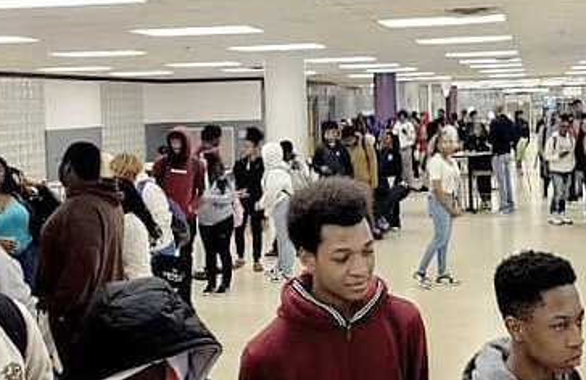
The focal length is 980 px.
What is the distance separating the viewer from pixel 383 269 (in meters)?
11.3

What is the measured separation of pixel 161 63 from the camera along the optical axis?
19.1m

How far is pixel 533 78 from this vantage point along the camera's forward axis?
3510cm

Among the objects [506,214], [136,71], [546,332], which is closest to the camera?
[546,332]

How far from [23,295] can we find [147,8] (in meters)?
5.76

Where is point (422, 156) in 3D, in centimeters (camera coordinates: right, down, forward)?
(304, -77, 2298)

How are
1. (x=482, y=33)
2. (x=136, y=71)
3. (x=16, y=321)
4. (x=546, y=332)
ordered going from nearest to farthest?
(x=546, y=332) < (x=16, y=321) < (x=482, y=33) < (x=136, y=71)

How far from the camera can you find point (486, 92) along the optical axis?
54139mm

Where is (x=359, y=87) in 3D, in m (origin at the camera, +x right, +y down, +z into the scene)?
(2.59, -3.95, 38.15)

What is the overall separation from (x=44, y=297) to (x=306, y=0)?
4994 millimetres

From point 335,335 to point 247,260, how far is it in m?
10.4

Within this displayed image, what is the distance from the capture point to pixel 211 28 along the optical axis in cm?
1164

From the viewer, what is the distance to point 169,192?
9.39 metres

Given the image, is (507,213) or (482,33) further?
(507,213)

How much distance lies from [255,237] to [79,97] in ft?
46.0

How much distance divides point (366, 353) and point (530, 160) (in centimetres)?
3296

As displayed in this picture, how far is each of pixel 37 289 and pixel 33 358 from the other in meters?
2.18

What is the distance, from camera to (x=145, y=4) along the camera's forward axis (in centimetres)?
897

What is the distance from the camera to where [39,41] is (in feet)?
42.3

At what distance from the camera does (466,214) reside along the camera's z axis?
55.5ft

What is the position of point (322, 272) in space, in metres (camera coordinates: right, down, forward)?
(0.08, 0.21, 2.52)

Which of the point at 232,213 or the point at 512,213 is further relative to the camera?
the point at 512,213

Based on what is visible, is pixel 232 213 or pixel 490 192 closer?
pixel 232 213
